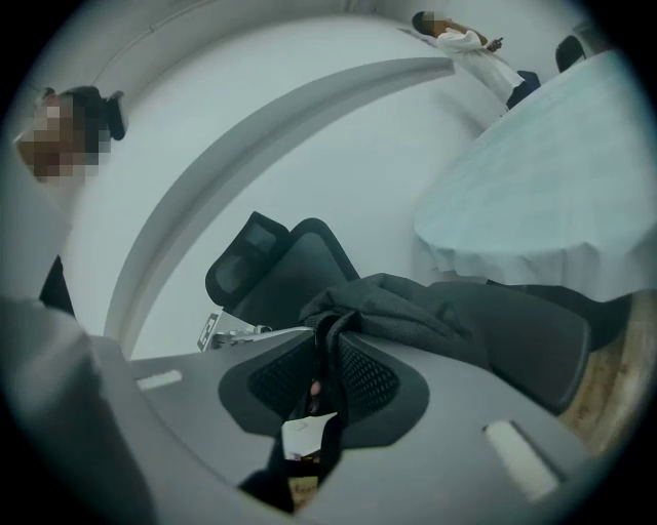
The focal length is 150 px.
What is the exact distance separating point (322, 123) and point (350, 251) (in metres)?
0.657

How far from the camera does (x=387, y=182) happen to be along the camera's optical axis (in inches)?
24.66

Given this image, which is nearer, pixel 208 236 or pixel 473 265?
pixel 473 265

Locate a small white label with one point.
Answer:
[304,436]

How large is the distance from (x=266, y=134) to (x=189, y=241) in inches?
23.69

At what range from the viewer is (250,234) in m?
0.498

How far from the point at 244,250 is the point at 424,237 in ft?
1.811

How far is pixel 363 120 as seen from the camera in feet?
2.108

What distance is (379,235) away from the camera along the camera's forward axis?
61.1 cm

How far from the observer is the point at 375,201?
2.024 ft

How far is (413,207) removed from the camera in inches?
24.73

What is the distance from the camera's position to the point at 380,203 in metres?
0.618

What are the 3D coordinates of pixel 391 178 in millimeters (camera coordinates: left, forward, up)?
(-283, 629, 367)

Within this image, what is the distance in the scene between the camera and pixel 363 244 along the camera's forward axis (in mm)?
605

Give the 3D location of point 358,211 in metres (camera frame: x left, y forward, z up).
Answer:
(-0.120, 0.610, 0.196)

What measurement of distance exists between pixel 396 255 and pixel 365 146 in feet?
1.758

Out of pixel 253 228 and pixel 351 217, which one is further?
pixel 351 217
